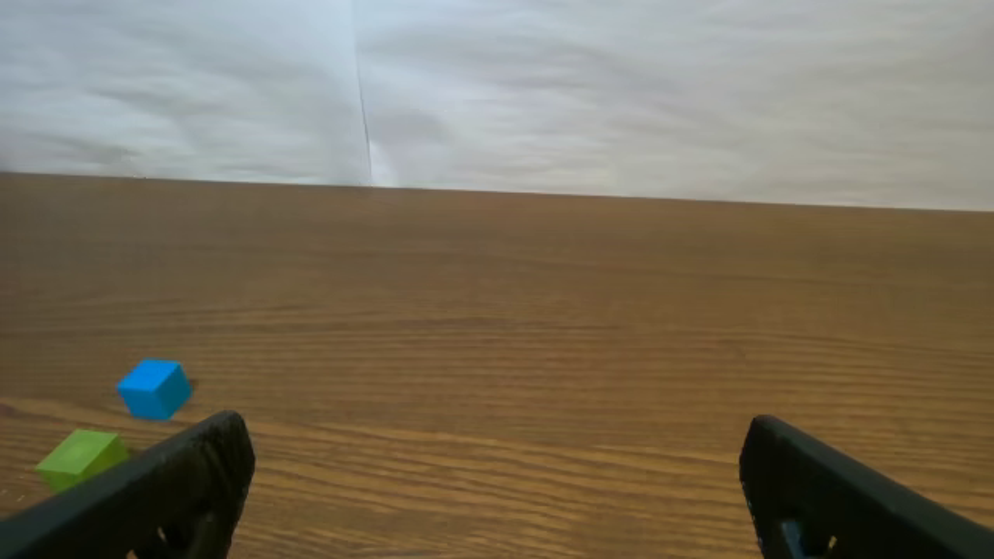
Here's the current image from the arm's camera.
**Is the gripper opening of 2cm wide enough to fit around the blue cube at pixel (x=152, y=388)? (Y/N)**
N

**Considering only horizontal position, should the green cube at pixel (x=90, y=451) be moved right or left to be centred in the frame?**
right

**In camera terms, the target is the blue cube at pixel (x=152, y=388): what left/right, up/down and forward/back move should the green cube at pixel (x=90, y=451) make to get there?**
right 0.4cm / up 2.5cm / forward 4.4cm

